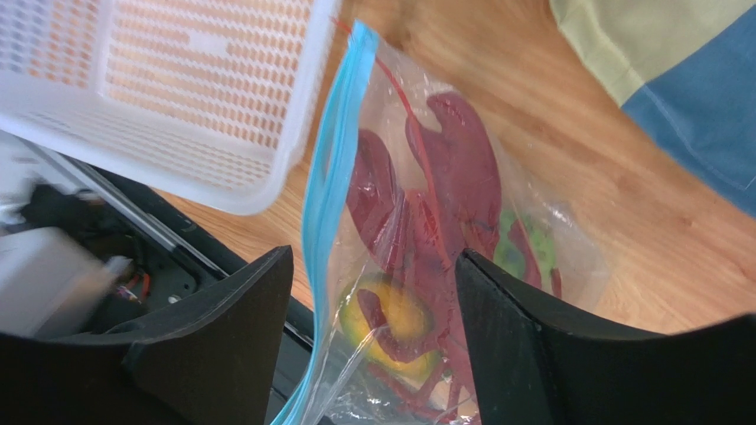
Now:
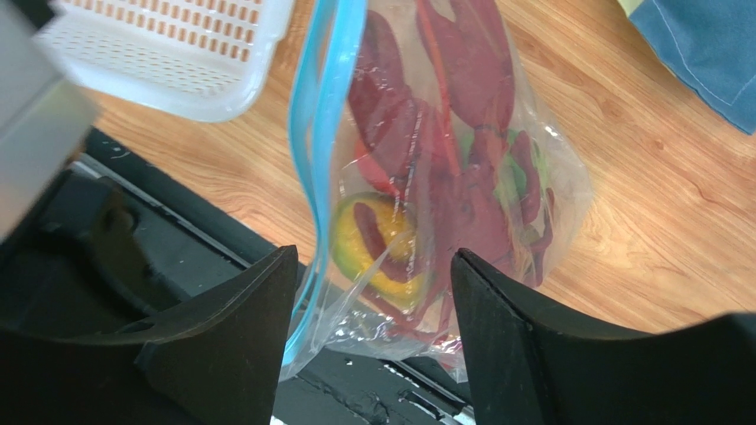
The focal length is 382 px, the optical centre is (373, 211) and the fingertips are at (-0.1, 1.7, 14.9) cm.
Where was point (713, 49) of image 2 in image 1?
[715, 135]
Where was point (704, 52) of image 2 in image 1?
[706, 137]
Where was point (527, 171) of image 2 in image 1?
[525, 255]
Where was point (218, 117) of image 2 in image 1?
[245, 210]
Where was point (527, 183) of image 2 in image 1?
[526, 267]
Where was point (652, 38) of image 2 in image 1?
[647, 126]
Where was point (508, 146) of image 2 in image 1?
[500, 235]
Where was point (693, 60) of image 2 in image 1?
[697, 145]
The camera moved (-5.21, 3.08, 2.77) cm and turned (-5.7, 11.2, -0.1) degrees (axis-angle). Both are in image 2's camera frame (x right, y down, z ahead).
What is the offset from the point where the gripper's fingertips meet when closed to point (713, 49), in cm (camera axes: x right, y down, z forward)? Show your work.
Same point in image 1: (715, 135)
Lens distortion: small
Without the rotation = (715, 135) rotated by (5.7, -11.2, 0.1) degrees = (605, 108)
Disparity in x = 605 - 713 = -108 px
Pixels from centre = 605 - 373 = 232 px
Depth = (focal length × move right - pixels from centre × move ahead) / disparity = (382 × (-5.21) - 232 × 2.77) / (-108) = (-1990.22 - 642.64) / (-108) = -2632.86 / (-108) = 24.4 cm
Right of the camera ≈ 22.0 cm
Down from the camera ≈ -10.4 cm
From the fingertips = (right, down, depth) - fingertips = (22.0, -10.4, 24.4) - (-0.1, 1.7, 14.9) = (22.1, -12.1, 9.5) cm
Between the fingers? no
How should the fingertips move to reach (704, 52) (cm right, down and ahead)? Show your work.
Same point in image 1: (706, 137)
Lens distortion: small
Without the rotation = (706, 137) rotated by (5.7, -11.2, 0.1) degrees = (598, 110)
Disparity in x = 598 - 704 = -106 px
Pixels from centre = 598 - 373 = 225 px
Depth = (focal length × move right - pixels from centre × move ahead) / disparity = (382 × (-5.21) - 225 × 2.77) / (-106) = (-1990.22 - 623.25) / (-106) = -2613.47 / (-106) = 24.7 cm
Right of the camera ≈ 21.7 cm
Down from the camera ≈ -10.4 cm
From the fingertips = (right, down, depth) - fingertips = (21.7, -10.4, 24.7) - (-0.1, 1.7, 14.9) = (21.8, -12.1, 9.8) cm
Between the fingers? no
